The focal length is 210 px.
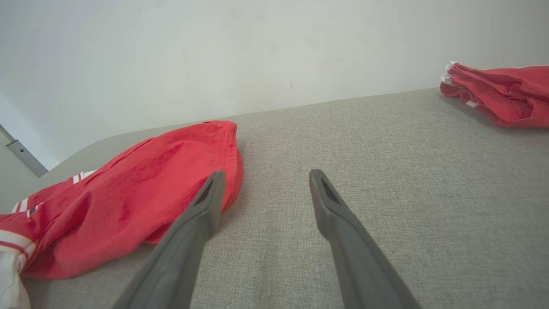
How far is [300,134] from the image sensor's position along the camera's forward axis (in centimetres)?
30.1

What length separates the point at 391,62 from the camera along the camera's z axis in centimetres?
47.4

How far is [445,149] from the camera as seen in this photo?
0.213 metres

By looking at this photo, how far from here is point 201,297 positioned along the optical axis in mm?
155

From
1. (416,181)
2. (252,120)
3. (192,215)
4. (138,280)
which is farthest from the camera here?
(252,120)

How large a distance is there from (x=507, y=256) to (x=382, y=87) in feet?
1.553

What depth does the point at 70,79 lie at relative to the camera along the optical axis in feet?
2.184

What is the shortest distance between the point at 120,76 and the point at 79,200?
602mm

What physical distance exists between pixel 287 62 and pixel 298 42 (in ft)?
0.164

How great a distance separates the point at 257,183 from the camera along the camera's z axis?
0.765ft

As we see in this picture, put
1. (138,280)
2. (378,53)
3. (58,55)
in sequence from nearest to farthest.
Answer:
(138,280) < (378,53) < (58,55)

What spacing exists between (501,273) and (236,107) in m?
0.605

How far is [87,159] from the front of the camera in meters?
0.433

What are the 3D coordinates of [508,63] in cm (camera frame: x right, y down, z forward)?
(50.8, -23.4, 42.7)

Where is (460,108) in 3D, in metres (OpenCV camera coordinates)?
(0.247, -0.083, 0.272)

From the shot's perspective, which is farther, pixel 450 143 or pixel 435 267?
pixel 450 143

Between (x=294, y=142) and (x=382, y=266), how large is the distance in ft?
0.757

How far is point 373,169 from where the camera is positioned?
8.36 inches

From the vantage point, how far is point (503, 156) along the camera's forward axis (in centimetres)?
19.0

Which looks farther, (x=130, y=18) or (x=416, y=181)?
(x=130, y=18)

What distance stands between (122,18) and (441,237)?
790 millimetres

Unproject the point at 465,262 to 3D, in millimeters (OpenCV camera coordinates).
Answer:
(124, 61, 132)

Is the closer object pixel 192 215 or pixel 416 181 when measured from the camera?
pixel 192 215
